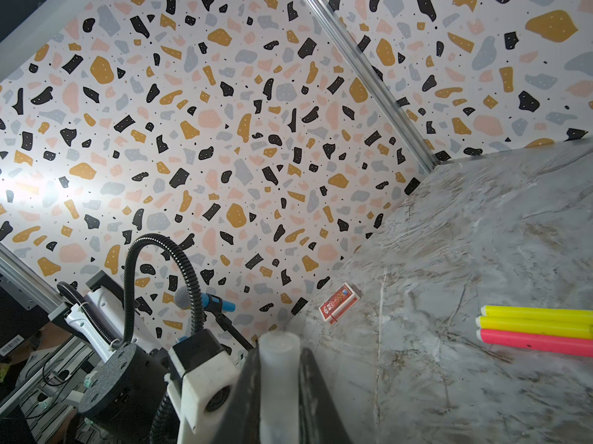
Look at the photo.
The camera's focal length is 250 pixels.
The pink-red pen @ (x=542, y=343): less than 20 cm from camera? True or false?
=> false
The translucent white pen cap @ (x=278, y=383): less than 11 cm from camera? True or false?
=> true
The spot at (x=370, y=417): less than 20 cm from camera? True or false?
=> false
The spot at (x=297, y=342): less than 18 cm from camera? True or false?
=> true
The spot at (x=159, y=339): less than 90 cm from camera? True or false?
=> true
